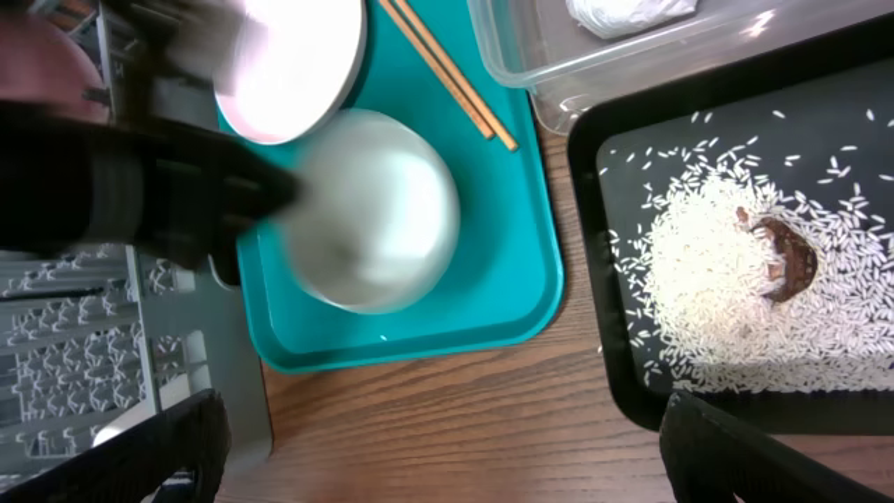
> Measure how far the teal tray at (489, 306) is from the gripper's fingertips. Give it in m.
Approximately 0.241 m.
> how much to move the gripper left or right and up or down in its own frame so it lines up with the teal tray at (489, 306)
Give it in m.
The gripper should go 0.033 m right and 0.105 m down.
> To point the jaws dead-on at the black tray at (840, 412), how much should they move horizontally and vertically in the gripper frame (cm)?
You'd move 20.5 cm right and 10.3 cm down.
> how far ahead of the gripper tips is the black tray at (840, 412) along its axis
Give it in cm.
The black tray at (840, 412) is 10.7 cm ahead.
